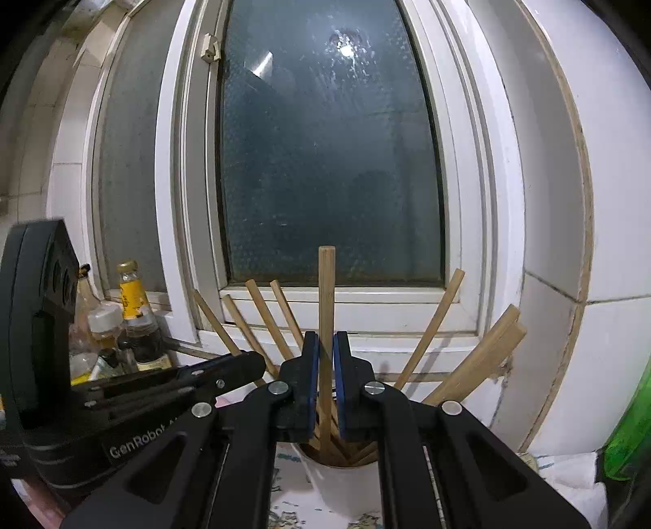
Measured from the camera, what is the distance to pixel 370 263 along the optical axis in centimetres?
32.2

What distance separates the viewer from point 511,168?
17.2cm

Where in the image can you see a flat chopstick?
[326, 301]

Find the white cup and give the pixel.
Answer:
[345, 484]

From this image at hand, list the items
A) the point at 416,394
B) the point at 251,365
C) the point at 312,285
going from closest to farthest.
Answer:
the point at 251,365, the point at 416,394, the point at 312,285

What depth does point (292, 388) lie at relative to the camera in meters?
0.080

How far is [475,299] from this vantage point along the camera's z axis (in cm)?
26.5

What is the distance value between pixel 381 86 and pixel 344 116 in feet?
0.228

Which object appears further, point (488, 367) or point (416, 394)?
point (416, 394)

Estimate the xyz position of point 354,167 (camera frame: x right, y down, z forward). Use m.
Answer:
(0.035, -0.136, 0.297)

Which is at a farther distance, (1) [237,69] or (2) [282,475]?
(1) [237,69]

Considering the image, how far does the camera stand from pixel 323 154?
30.3cm

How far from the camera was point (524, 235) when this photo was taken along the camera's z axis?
18.2 cm

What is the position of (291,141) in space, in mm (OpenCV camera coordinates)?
(-48, -184, 309)

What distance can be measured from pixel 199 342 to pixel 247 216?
0.663ft

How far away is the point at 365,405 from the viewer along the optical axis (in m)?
0.076

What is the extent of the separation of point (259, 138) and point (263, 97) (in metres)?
0.071

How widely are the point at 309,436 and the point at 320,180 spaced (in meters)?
0.302

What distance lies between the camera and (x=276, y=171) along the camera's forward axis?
32.5 cm
